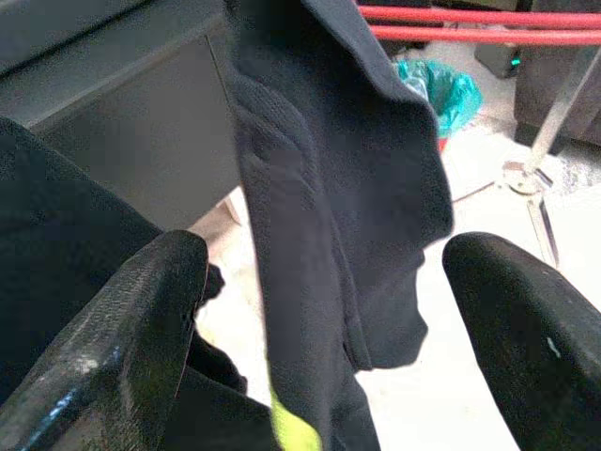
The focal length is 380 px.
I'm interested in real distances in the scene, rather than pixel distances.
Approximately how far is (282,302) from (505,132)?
4.019ft

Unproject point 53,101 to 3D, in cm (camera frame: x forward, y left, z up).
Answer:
(49.3, 32.9, 16.1)

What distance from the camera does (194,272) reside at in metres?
0.088

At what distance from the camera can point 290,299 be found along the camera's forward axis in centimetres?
9.0

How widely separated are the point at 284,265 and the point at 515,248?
2.10 inches

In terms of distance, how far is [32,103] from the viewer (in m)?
0.499

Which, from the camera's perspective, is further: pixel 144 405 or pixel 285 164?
pixel 285 164

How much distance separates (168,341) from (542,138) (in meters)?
0.699

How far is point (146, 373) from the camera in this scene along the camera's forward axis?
6.5 centimetres

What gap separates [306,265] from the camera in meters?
0.092

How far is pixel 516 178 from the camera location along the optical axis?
677mm

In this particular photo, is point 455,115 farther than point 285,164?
Yes

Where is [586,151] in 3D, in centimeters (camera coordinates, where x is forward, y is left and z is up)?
(102.8, -77.8, 20.0)

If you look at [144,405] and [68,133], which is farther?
[68,133]

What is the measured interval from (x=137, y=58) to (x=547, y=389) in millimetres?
608

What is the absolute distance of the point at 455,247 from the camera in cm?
9.7

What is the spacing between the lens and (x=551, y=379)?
0.062m

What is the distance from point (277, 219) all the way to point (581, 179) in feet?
3.767

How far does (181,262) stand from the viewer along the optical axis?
3.22 inches

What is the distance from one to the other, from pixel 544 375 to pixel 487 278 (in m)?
0.023

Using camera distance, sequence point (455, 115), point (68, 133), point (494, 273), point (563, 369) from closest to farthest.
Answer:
point (563, 369) → point (494, 273) → point (68, 133) → point (455, 115)

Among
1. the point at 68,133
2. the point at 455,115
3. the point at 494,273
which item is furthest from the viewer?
the point at 455,115

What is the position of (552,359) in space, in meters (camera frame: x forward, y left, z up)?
(0.062, -0.041, -0.022)
